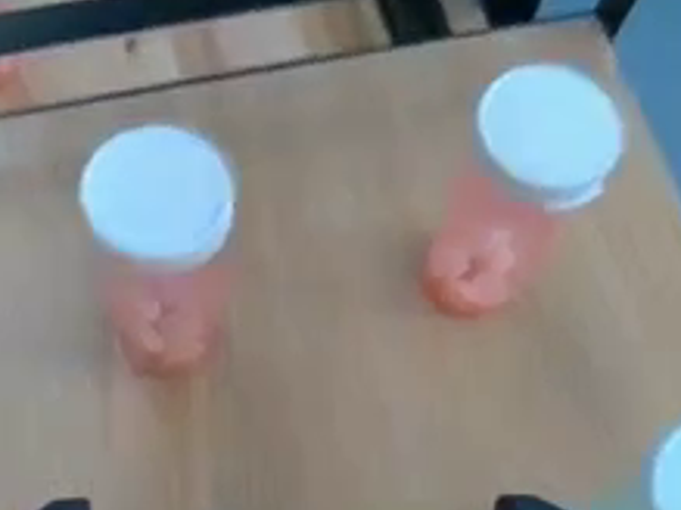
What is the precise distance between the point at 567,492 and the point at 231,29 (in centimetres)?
29.7

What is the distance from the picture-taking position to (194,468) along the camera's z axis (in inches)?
8.41

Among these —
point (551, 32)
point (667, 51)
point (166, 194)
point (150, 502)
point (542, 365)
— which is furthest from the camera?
point (667, 51)

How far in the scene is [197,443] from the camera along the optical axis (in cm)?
21.6

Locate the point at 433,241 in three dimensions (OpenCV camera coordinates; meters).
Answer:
(0.021, -0.003, 0.242)

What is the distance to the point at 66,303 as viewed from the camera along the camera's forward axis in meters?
0.227

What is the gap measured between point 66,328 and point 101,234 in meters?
0.063

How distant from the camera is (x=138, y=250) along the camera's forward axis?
0.169m

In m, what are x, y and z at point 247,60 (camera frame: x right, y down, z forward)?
(-0.042, -0.084, 0.450)

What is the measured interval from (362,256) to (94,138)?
0.236 feet

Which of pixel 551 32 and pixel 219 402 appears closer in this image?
pixel 219 402

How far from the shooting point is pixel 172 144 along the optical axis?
0.177 metres

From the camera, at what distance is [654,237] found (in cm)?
25.5

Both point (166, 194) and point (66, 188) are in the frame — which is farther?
point (66, 188)

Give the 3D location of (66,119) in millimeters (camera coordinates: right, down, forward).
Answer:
(-69, -34, 250)

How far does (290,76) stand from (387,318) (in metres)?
0.071

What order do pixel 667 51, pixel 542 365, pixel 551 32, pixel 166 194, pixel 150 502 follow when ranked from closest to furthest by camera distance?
pixel 166 194 < pixel 150 502 < pixel 542 365 < pixel 551 32 < pixel 667 51

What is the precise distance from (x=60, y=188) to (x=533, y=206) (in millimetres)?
114

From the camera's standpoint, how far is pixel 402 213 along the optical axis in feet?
0.817

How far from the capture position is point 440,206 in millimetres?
250

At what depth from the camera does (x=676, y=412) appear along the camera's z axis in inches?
9.24

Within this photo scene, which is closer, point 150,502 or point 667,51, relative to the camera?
point 150,502

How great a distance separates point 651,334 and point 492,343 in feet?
0.122
